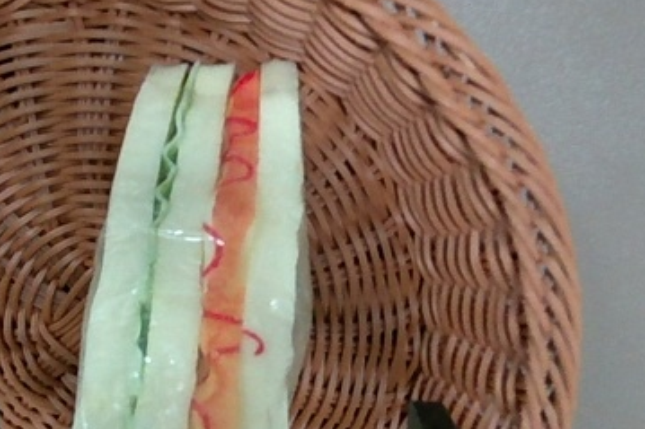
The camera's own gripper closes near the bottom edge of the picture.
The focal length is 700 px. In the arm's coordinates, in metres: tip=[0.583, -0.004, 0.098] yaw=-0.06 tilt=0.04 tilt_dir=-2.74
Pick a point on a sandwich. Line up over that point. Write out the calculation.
Sandwich: at (198, 323)
Going straight down, the gripper lands at: (208, 411)
Offset right in the picture ≈ -0.002 m
Offset up in the picture ≈ 0.020 m
Picture right, in the arm's axes = (cos(yaw), sin(yaw)) = (cos(-0.06), sin(-0.06)) = (0.998, -0.060)
Picture up, in the arm's axes = (-sin(yaw), cos(yaw)) = (0.060, 0.998)
Move = offset right × picture right + offset up × picture up = -0.002 × (0.998, -0.060) + 0.020 × (0.060, 0.998) = (-0.001, 0.020) m
Target = tip + move = (0.583, -0.004) + (-0.001, 0.020) = (0.582, 0.016) m
Length of the move = √((-0.001)² + 0.020²) = 0.02002 m
Already lined up (within 0.02 m)? 0.02002 ≥ 0.02, so no
